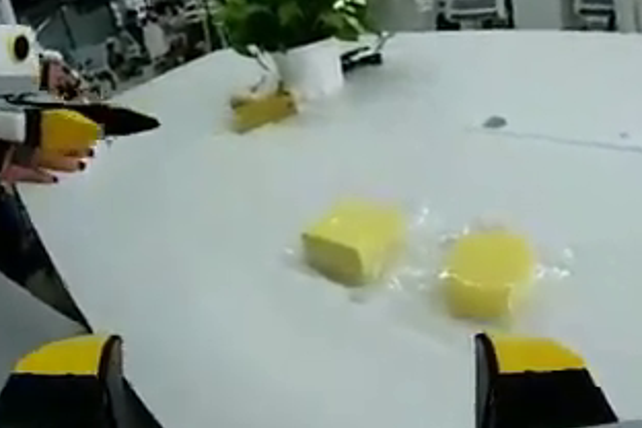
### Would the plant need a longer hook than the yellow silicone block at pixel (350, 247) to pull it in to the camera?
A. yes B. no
A

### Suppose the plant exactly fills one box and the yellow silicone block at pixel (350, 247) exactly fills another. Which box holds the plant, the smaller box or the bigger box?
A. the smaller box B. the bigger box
B

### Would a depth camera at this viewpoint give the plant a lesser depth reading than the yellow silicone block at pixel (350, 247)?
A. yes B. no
B

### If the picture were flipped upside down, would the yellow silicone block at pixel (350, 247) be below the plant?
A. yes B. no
B

